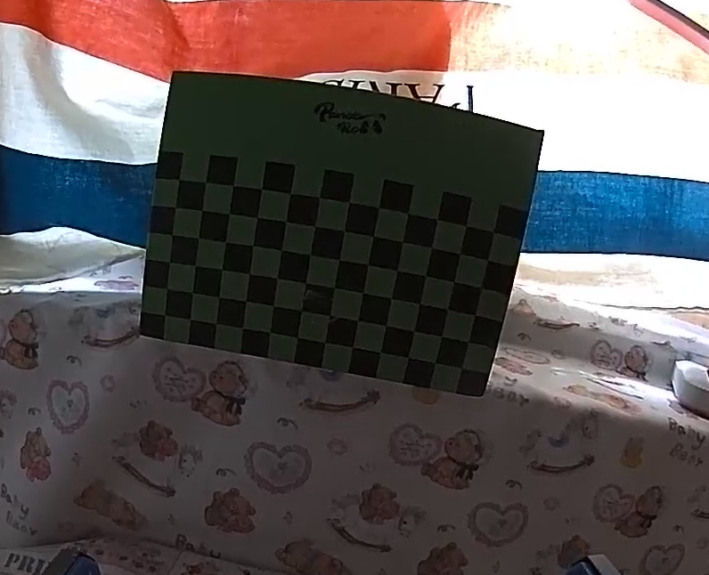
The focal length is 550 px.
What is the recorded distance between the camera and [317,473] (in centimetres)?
28.8

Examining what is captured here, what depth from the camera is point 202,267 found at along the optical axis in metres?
0.252

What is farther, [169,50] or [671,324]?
[671,324]

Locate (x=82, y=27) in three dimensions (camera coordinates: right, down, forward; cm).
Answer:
(-15.7, -16.6, 27.5)

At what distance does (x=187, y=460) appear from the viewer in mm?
290

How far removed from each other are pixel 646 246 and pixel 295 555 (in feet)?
1.122

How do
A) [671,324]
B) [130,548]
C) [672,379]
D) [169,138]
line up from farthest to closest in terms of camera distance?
[671,324]
[672,379]
[130,548]
[169,138]

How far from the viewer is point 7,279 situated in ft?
0.973

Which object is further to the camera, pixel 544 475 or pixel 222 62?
pixel 222 62

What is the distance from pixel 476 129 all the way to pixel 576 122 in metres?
0.192

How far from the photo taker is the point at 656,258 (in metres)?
0.389

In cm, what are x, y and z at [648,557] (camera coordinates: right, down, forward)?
(20.1, 16.8, 29.3)

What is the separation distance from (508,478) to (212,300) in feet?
0.616

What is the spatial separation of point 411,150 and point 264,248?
80 mm

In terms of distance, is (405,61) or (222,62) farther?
(405,61)

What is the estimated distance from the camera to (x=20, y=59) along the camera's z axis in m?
0.258

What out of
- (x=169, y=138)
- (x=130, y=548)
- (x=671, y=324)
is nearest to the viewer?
(x=169, y=138)

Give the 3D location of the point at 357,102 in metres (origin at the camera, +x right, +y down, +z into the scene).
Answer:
(0.002, -0.084, 0.237)

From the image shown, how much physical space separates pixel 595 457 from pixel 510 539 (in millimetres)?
71

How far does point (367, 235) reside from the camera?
0.810ft

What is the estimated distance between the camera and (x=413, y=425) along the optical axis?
0.930 ft

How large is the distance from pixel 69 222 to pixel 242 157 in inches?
5.88

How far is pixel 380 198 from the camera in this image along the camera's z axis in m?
0.244
